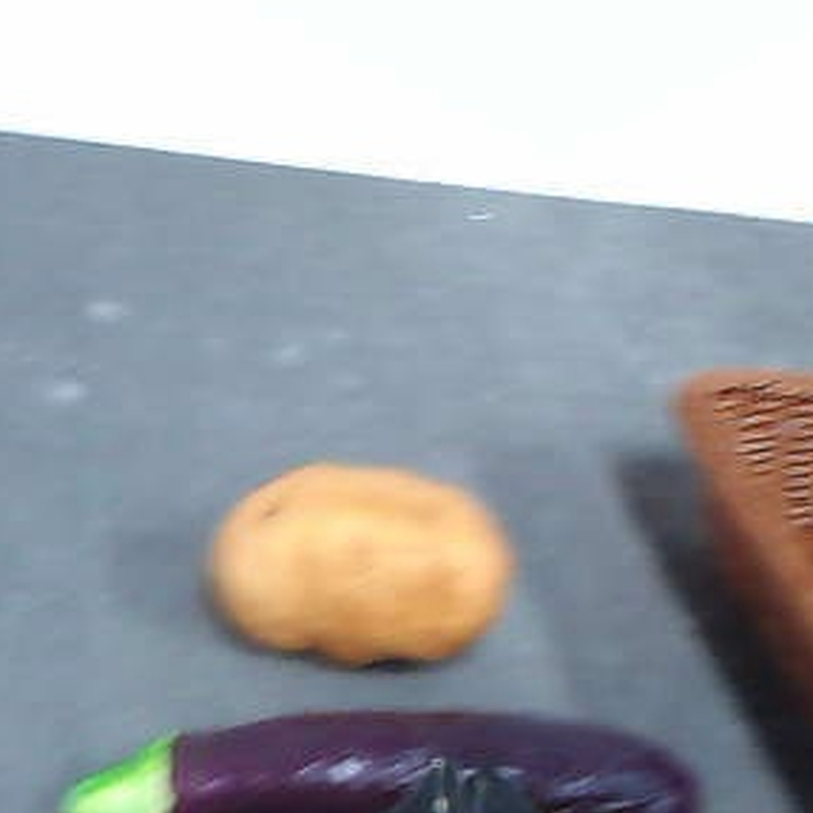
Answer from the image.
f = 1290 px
how long the rounded orange-brown potato is? Report lengths in cm. A rough figure will do.
About 9 cm
Of the eggplant and the rounded orange-brown potato, which one is farther from the camera?
The rounded orange-brown potato
What gripper opening do I need for the rounded orange-brown potato? Report lengths in cm. A rough figure will do.
About 6 cm
